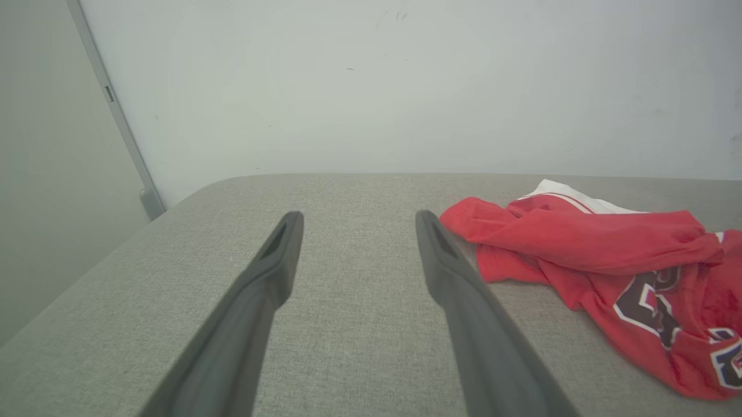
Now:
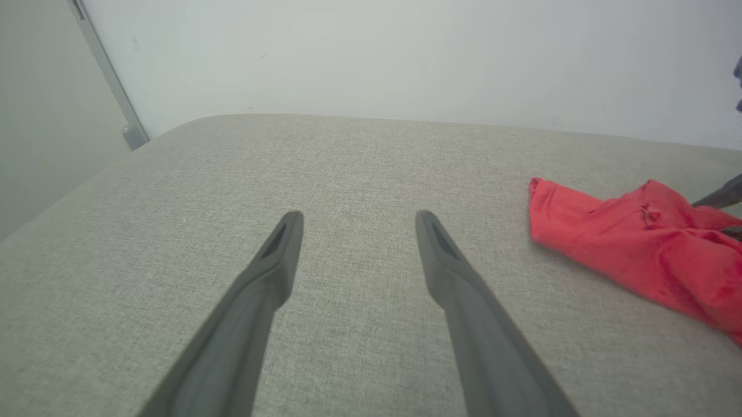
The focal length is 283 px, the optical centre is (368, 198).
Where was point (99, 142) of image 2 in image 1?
[119, 204]
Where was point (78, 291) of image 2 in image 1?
[158, 315]
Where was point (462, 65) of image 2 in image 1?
[433, 126]
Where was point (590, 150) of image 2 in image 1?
[533, 187]
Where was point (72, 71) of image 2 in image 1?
[101, 144]
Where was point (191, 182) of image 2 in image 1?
[229, 231]
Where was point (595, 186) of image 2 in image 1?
hidden
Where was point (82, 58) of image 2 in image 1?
[109, 133]
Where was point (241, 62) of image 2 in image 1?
[250, 132]
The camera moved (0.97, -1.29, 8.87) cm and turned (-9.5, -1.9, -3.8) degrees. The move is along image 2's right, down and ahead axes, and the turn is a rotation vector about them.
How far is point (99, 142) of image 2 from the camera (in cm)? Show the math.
Same point in image 1: (119, 204)
Lens distortion: too large to triangulate
Estimated depth: about 64.9 cm
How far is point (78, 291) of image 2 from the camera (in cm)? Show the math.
Same point in image 1: (158, 315)
Lens distortion: too large to triangulate
Estimated depth: about 18.6 cm
